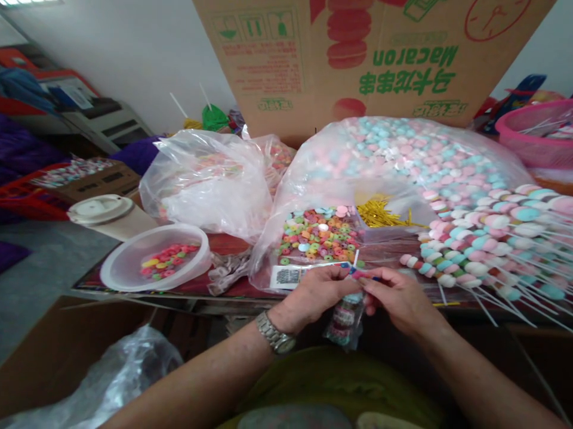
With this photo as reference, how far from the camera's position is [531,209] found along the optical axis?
0.758ft

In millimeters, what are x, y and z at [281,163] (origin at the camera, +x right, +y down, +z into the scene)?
(-9, -202, 574)

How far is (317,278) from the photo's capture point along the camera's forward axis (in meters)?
0.253

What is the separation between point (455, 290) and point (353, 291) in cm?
20.5

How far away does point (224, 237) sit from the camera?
469 millimetres

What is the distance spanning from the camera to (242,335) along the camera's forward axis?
223 mm

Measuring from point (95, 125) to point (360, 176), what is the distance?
2.522m

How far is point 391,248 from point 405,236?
50 mm

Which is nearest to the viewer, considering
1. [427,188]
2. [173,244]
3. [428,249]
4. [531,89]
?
[428,249]

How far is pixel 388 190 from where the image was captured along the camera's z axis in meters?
0.426

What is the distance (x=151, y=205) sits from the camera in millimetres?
487

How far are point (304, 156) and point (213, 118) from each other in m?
1.761

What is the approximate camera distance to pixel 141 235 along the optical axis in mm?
418

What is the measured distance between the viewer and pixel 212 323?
0.874 metres

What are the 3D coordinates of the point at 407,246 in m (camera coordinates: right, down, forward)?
(0.257, 0.089, 0.372)

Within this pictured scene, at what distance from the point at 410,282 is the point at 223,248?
36.5 centimetres

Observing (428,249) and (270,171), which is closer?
(428,249)

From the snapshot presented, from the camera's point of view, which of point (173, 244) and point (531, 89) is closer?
point (173, 244)

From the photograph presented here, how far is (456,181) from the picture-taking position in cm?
36.3

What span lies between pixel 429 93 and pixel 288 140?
1.450ft

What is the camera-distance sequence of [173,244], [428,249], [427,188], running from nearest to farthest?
1. [428,249]
2. [427,188]
3. [173,244]

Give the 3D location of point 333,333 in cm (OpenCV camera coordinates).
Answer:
(6.5, 21.5, 25.2)
